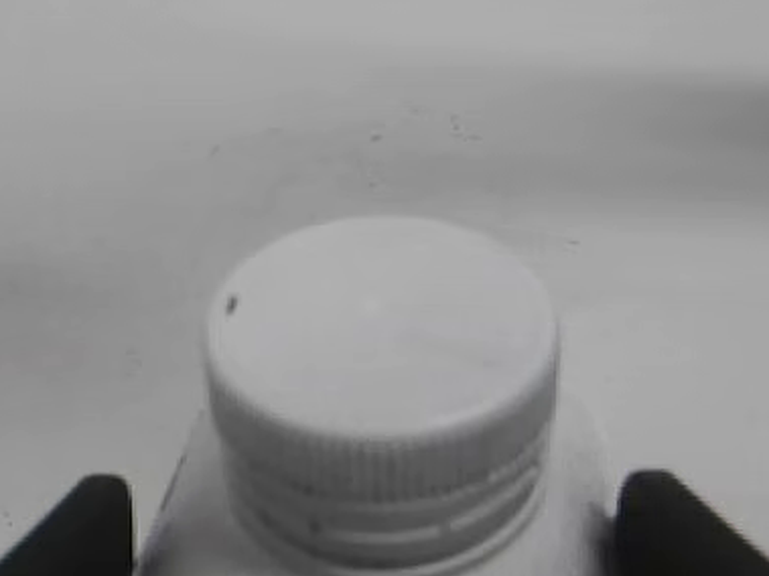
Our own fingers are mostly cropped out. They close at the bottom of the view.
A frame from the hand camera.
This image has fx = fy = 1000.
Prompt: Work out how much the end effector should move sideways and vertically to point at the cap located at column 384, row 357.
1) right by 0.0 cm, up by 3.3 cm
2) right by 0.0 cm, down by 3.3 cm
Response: 1

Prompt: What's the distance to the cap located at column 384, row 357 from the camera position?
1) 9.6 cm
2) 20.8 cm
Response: 1

